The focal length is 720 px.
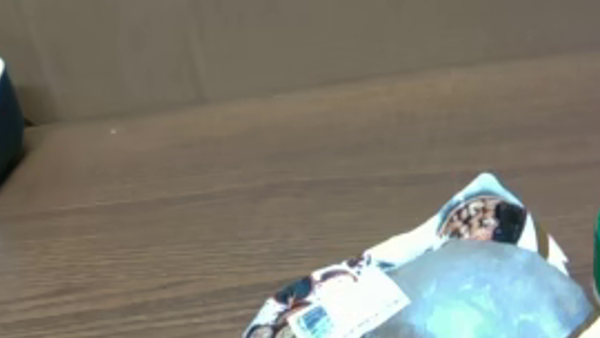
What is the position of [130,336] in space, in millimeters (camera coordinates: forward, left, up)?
(385, 93, -91)

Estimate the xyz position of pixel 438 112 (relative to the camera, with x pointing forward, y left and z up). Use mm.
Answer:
(554, -98, 42)

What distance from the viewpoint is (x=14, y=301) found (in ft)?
1.396

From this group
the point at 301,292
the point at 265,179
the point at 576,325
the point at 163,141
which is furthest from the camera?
the point at 163,141

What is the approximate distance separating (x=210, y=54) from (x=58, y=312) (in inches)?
11.33

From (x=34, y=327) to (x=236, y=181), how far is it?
0.176 meters

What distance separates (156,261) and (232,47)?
24.1cm

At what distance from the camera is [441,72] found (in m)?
0.612

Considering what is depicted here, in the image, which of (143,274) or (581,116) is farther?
(581,116)

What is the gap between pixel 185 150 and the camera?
0.569 metres

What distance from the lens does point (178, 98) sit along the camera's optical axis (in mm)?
645

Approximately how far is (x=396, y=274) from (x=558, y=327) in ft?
0.239

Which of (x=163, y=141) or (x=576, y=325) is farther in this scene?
(x=163, y=141)

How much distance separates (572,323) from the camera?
289 mm

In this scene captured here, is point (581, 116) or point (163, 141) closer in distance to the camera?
point (581, 116)

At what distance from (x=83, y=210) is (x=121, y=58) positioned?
0.176m

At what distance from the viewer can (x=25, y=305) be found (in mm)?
422

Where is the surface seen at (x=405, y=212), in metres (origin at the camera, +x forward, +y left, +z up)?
(0.449, -0.060, -0.025)

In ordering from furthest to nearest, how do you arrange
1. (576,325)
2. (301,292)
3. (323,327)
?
1. (301,292)
2. (323,327)
3. (576,325)

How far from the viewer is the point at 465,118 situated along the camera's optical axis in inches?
21.16

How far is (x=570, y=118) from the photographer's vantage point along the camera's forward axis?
0.514 meters

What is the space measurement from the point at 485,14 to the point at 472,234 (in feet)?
0.953

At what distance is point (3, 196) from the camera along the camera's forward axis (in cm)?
55.0
